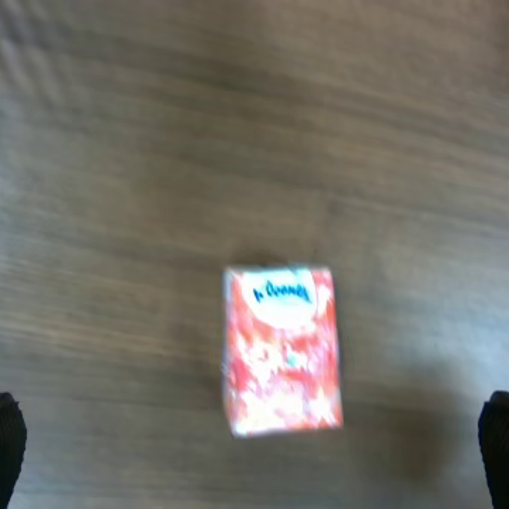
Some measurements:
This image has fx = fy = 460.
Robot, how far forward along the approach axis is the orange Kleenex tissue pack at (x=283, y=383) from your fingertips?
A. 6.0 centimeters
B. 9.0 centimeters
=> B
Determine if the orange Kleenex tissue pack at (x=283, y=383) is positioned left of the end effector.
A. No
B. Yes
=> A
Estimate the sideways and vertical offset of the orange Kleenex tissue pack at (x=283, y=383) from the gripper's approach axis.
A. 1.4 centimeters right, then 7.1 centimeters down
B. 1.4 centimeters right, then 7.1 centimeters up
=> A
